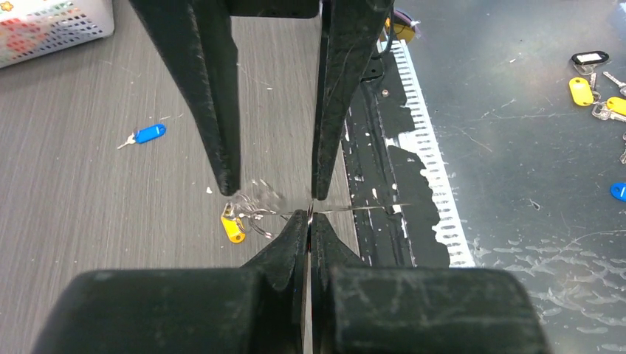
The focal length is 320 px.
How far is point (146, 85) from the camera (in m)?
0.530
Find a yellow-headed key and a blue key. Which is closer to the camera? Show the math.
Yellow-headed key: at (618, 107), depth ≈ 42.3 cm
Blue key: at (153, 132), depth ≈ 48.7 cm
Depths: 42.3 < 48.7
Answer: yellow-headed key
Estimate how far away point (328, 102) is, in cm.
10.3
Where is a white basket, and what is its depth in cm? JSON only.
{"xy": [46, 26], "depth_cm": 51.5}
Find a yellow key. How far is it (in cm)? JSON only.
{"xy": [579, 84], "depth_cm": 44.1}
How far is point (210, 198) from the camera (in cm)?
43.7
